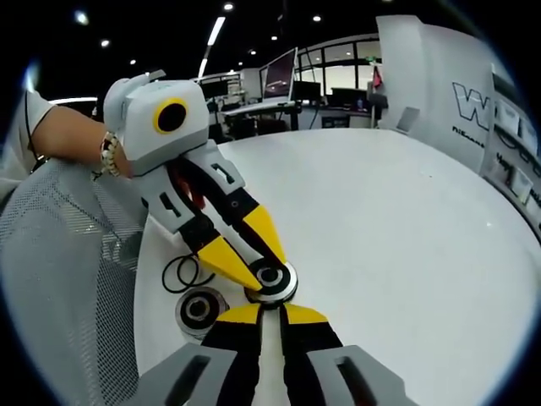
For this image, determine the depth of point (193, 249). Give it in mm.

I'd estimate 109 millimetres.

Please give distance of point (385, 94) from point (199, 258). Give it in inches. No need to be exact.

Roughly 98 inches.

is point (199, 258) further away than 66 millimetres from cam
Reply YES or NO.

YES.

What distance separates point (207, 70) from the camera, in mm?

The depth is 3322 millimetres.

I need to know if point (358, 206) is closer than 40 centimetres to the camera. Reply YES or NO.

YES.

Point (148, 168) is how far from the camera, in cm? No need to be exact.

Estimated at 11 centimetres.

